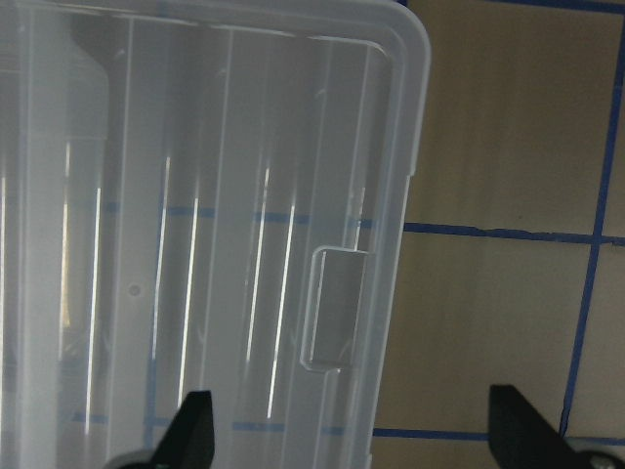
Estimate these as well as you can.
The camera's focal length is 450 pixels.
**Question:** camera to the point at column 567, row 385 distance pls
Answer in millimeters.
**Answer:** The camera is 523 mm from the point at column 567, row 385.

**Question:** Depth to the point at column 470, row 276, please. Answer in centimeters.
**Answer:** The point at column 470, row 276 sits about 49.9 cm away.

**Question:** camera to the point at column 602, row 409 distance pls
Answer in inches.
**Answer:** Close to 20.8 in.

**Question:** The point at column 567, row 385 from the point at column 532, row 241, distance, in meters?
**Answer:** 0.177 m or so.

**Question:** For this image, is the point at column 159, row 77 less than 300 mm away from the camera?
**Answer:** No

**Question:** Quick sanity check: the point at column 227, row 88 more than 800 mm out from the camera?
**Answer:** No

